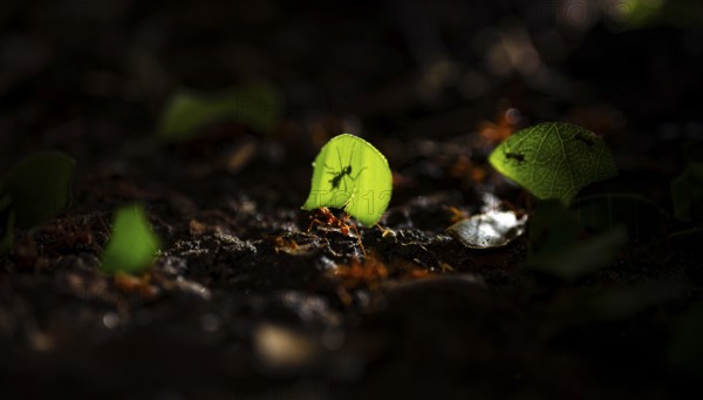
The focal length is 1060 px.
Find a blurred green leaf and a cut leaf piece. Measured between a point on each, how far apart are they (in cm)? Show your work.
Blurred green leaf: at (219, 109), depth ≈ 19.7 cm
Cut leaf piece: at (554, 160), depth ≈ 14.5 cm
Gap across the image ≈ 5.4 cm
Depth gap = 19.7 − 14.5 = 5.2 cm
Straight-line distance = √(gap across the image² + depth gap²) = √(5.4² + 5.2²) = 7.5 cm
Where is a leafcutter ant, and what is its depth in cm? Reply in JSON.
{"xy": [335, 223], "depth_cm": 15.2}
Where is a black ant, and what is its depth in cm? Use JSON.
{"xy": [342, 171], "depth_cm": 14.6}
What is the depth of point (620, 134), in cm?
19.7
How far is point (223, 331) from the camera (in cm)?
12.3
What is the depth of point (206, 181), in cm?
18.5
